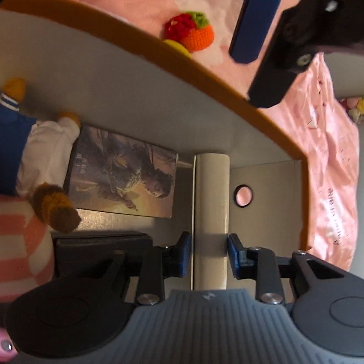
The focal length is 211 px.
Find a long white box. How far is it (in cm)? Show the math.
Location: (211, 210)
Endpoints: (194, 221), (228, 222)
Size in the image = sqrt((228 - 194)^2 + (222 - 221)^2) = 34 px
Actual size ≈ 2.2 cm
Depth = focal length * actual size / size in the image = 211 * 2.2 / 34 = 13.7 cm
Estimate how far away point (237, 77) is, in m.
0.23
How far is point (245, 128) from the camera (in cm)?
13.7
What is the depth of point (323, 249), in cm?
46.0
